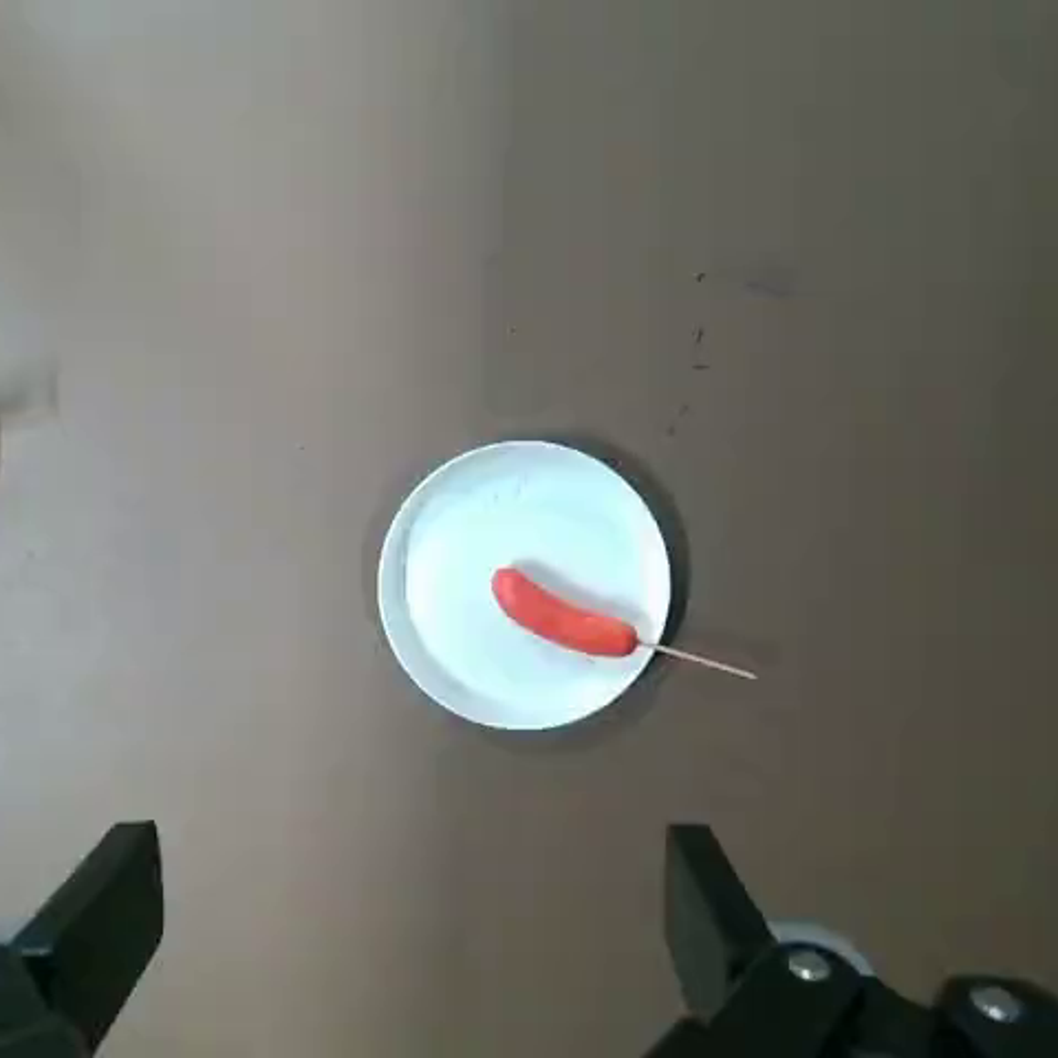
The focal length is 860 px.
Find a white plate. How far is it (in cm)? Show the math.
Position in the image: (543, 508)
Edges: (378, 585), (668, 585)
Span in pixels = 668 - 378 = 290 px
True span ≈ 18.5 cm
Distance from the camera = focal length * true span / span in pixels = 860 * 18.5 / 290 = 54.9 cm
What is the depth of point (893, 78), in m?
0.516
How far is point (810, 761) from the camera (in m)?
0.559
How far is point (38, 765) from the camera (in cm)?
57.9
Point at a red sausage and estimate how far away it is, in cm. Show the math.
Position in the image: (563, 622)
Edges: (492, 584), (628, 651)
Span in pixels = sqrt((628 - 492)^2 + (651 - 584)^2) = 152 px
True span ≈ 9.4 cm
Distance from the camera = focal length * true span / span in pixels = 860 * 9.4 / 152 = 53.2 cm
